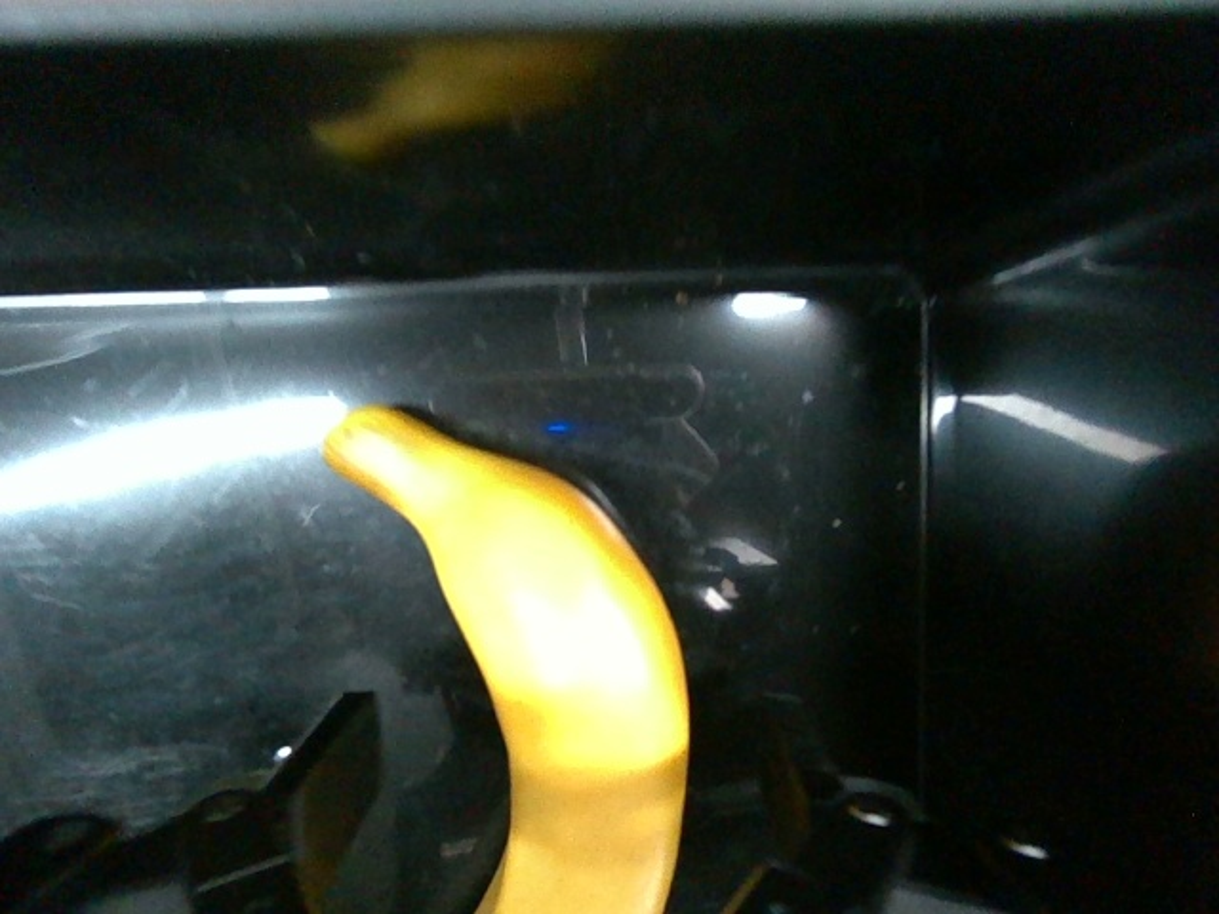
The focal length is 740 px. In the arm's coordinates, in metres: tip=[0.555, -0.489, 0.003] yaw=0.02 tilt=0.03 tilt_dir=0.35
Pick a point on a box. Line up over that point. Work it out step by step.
Box: pixel (151, 570)
Spot straight below the gripper: (569, 744)
Gap right in the picture: about -0.093 m
Gap up in the picture: about 0.040 m
Picture right, in the arm's axes = (cos(yaw), sin(yaw)) = (cos(0.02), sin(0.02)) = (1.000, 0.020)
Picture up, in the arm's axes = (-sin(yaw), cos(yaw)) = (-0.020, 1.000)
Move = gap right * picture right + gap up * picture up = -0.093 * (1.000, 0.020) + 0.040 * (-0.020, 1.000) = (-0.094, 0.038) m
Goal = tip + move = (0.555, -0.489) + (-0.094, 0.038) = (0.461, -0.451) m
Length of the move = sqrt((-0.094)^2 + 0.038^2) = 0.101 m
Lined up to begin with (within 0.02 m)? 0.101 >= 0.02, so no
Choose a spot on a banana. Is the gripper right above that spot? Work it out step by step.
Banana: pixel (551, 665)
Spot straight below the gripper: (569, 744)
Gap right in the picture: about -0.001 m
Gap up in the picture: about 0.028 m
Picture right, in the arm's axes = (cos(yaw), sin(yaw)) = (cos(0.02), sin(0.02)) = (1.000, 0.020)
Picture up, in the arm's axes = (-sin(yaw), cos(yaw)) = (-0.020, 1.000)
Move = gap right * picture right + gap up * picture up = -0.001 * (1.000, 0.020) + 0.028 * (-0.020, 1.000) = (-0.002, 0.028) m
Goal = tip + move = (0.555, -0.489) + (-0.002, 0.028) = (0.553, -0.461) m
Length of the move = sqrt((-0.002)^2 + 0.028^2) = 0.028 m
Lined up (within 0.02 m)? 0.028 >= 0.02, so no
